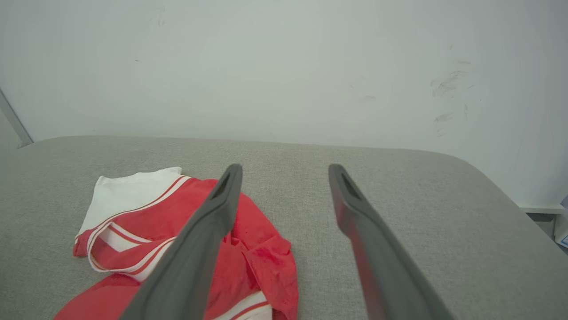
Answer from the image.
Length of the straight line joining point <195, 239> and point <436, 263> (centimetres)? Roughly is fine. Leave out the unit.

29

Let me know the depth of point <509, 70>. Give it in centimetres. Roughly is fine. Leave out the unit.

51

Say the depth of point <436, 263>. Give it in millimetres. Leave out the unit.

243

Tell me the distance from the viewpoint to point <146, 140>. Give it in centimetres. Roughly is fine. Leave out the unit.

53

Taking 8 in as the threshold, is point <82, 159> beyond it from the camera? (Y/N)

Y

